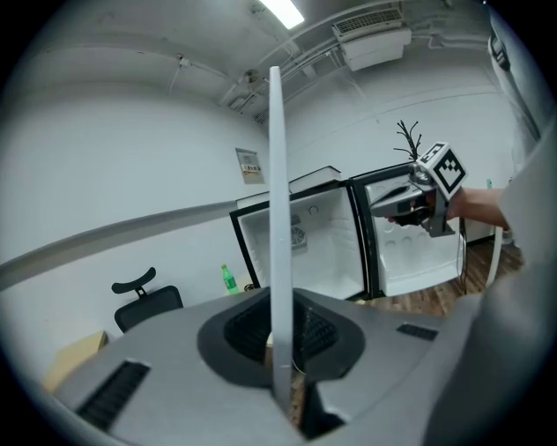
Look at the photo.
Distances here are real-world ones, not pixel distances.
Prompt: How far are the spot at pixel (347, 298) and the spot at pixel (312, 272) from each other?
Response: roughly 8.8 in

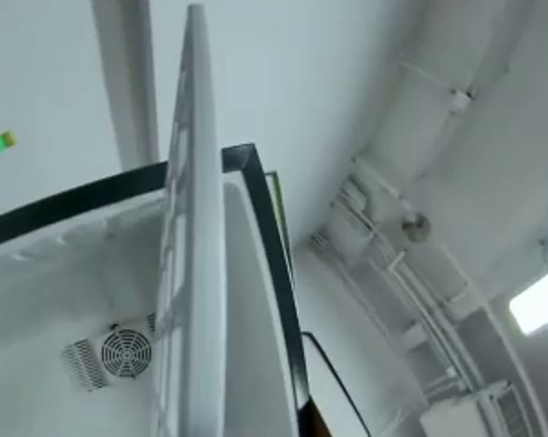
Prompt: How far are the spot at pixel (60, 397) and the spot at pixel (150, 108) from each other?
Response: roughly 46.5 in

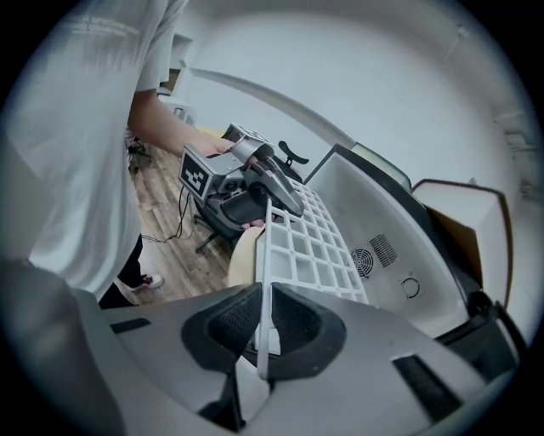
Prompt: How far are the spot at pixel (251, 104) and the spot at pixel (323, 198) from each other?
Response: roughly 68.5 in

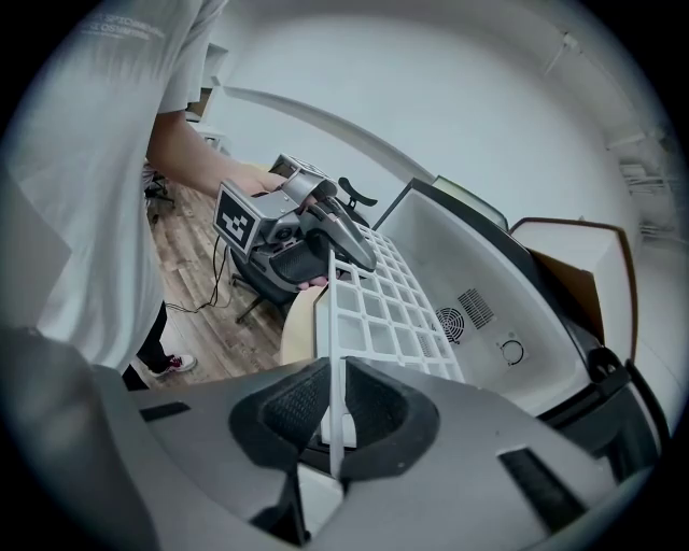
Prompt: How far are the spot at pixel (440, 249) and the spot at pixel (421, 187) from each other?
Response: roughly 8.0 in

